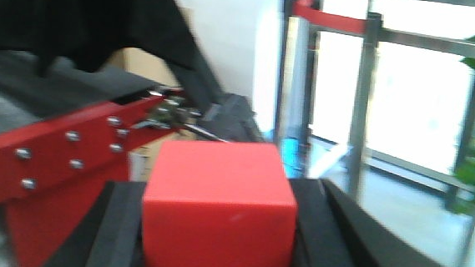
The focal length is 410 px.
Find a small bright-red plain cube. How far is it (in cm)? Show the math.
Location: (218, 216)
Edge pixels: (143, 224), (295, 224)
Size in the image = 295 - 143 = 152 px
Physical size: about 3.1 cm
Distance from the camera = focal length * physical size / size in the image = 410 * 3.1 / 152 = 8.4 cm
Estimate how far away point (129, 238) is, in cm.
8.2
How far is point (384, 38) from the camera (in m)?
1.173
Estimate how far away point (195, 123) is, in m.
0.898
